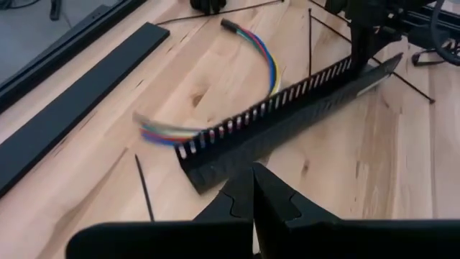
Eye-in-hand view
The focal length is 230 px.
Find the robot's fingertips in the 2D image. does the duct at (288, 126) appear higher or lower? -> higher
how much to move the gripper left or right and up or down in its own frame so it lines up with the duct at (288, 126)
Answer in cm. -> 6.9 cm to the right and 4.9 cm down
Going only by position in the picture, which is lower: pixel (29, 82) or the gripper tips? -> the gripper tips
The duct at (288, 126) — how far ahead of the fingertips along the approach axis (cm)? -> roughly 21.6 cm
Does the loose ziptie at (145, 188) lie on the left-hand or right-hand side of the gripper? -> left
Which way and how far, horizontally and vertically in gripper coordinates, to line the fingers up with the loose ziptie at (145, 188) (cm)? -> 11.8 cm to the left and 11.0 cm down
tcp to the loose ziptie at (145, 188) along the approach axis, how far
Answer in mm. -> roughly 150 mm
